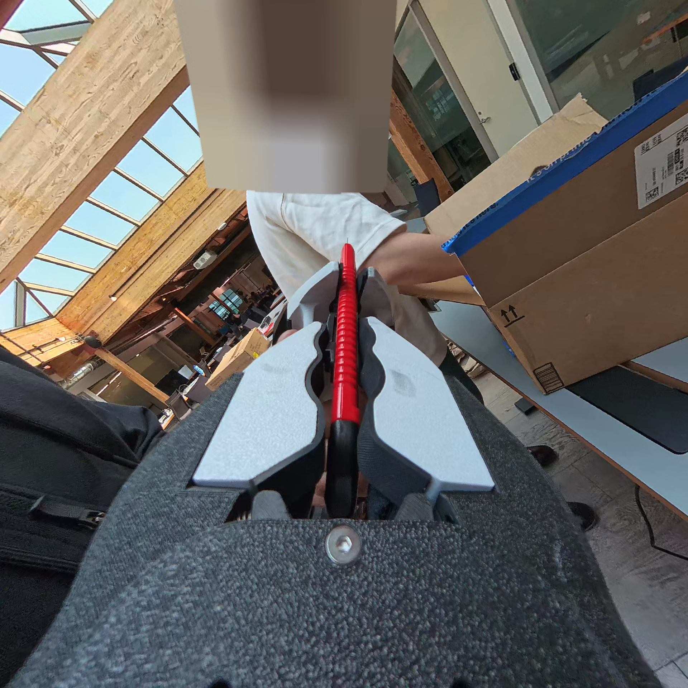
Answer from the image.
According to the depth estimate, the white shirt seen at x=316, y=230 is 0.567 m from the camera.
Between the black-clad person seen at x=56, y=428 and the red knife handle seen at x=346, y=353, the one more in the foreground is the red knife handle.
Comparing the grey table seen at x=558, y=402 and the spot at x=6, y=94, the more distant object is the spot at x=6, y=94.
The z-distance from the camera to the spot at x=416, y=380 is 0.092 m.
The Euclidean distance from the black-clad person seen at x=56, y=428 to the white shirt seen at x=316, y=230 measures 0.476 m.
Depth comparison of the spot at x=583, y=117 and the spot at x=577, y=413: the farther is the spot at x=583, y=117.
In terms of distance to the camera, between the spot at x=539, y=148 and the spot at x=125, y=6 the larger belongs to the spot at x=125, y=6.
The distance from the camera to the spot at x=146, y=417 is 0.383 m.
